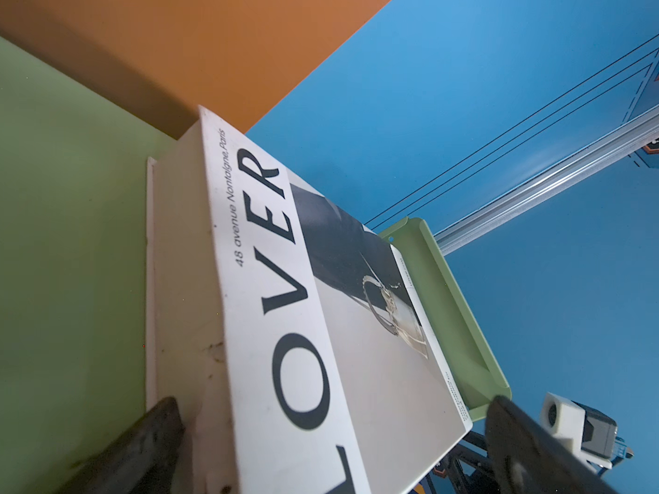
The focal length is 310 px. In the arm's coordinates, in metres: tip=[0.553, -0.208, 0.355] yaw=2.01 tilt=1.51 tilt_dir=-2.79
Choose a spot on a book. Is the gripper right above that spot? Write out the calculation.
Book: at (292, 349)
Spot straight below the gripper: (289, 437)
Gap right in the picture ≈ -0.004 m
Gap up in the picture ≈ 0.029 m
Picture right, in the arm's axes = (cos(yaw), sin(yaw)) = (cos(2.01), sin(2.01)) = (-0.425, 0.905)
Picture up, in the arm's axes = (-sin(yaw), cos(yaw)) = (-0.905, -0.425)
Move = gap right × picture right + gap up × picture up = -0.004 × (-0.425, 0.905) + 0.029 × (-0.905, -0.425) = (-0.025, -0.016) m
Target = tip + move = (0.553, -0.208) + (-0.025, -0.016) = (0.528, -0.224) m
Length of the move = √((-0.025)² + (-0.016)²) = 0.030 m
Lined up (within 0.02 m)? 0.030 ≥ 0.02, so no
